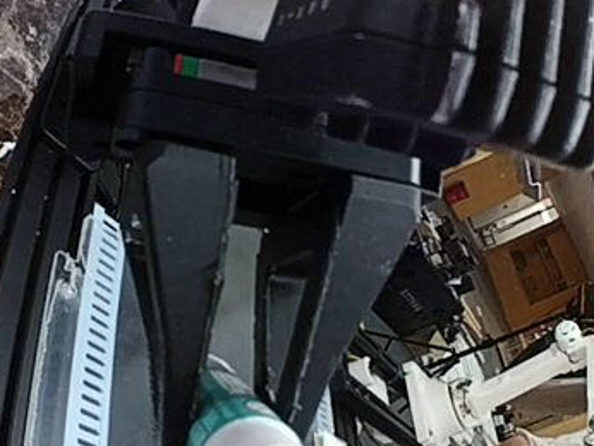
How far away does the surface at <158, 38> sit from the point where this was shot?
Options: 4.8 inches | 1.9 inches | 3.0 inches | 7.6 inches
4.8 inches
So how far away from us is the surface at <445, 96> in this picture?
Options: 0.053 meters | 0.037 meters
0.053 meters
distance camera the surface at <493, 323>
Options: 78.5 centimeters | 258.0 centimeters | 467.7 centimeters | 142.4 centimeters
467.7 centimeters
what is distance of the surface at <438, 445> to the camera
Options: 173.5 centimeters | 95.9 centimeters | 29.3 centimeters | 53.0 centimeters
95.9 centimeters
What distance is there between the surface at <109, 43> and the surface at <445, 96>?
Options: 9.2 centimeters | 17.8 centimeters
9.2 centimeters
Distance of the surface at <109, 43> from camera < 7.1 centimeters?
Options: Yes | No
No
